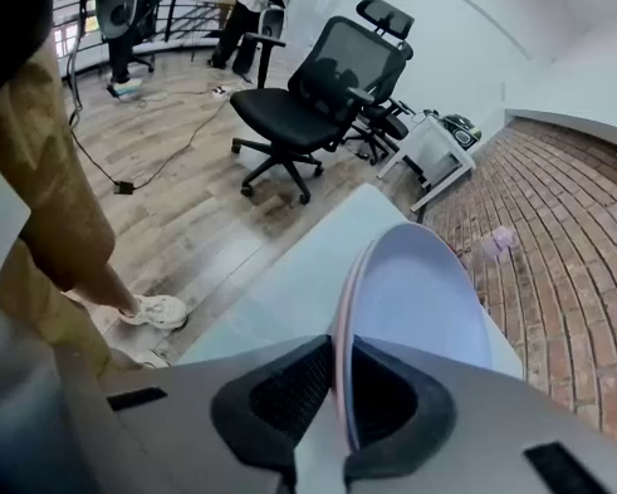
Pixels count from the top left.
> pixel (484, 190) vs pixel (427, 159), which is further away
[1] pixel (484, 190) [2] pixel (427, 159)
[2]
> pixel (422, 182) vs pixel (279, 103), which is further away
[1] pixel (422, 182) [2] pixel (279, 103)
[1]
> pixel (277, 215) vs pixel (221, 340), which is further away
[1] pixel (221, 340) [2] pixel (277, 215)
[2]
